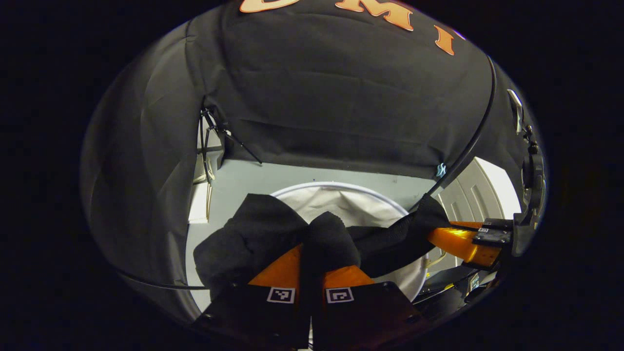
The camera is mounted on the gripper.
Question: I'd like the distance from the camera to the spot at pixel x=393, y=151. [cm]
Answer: 88.1 cm

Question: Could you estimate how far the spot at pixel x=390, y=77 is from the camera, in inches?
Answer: 19.5 in

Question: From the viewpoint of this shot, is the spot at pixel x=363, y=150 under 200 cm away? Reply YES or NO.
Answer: YES

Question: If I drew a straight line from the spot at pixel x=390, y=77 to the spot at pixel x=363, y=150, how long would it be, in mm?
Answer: 516 mm

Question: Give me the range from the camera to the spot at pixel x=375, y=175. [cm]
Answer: 101.9 cm

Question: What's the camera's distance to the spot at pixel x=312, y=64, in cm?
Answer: 49.5 cm

